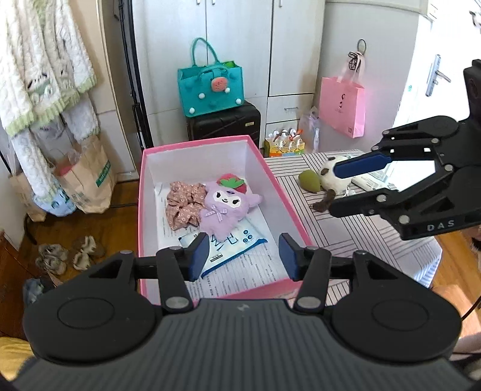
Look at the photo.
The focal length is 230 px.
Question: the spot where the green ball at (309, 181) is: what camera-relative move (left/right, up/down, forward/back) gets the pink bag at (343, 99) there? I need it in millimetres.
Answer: Left: 374 mm, down: 432 mm, back: 551 mm

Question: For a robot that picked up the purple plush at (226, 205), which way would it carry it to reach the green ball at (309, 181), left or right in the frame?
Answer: Right

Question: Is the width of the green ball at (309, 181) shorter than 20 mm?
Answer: No

